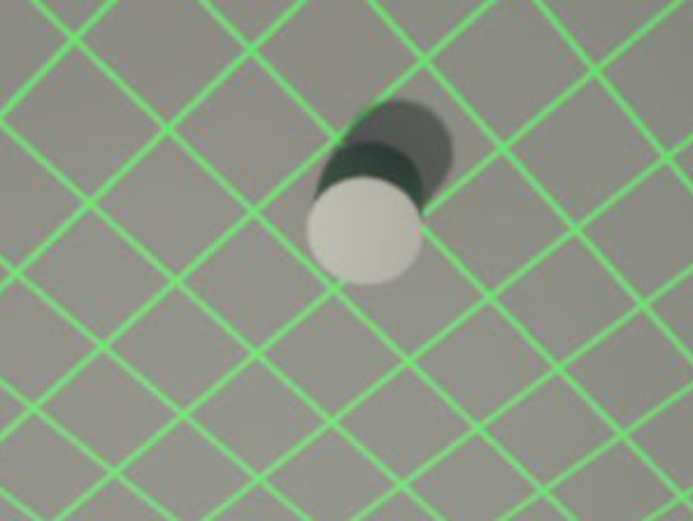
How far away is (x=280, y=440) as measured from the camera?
0.832 ft

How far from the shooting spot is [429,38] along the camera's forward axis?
0.214 metres

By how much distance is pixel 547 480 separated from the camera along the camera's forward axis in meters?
0.254

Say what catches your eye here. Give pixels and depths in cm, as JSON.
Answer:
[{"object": "cap", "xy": [366, 215], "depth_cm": 20.7}]

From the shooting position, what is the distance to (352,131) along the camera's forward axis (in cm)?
22.3
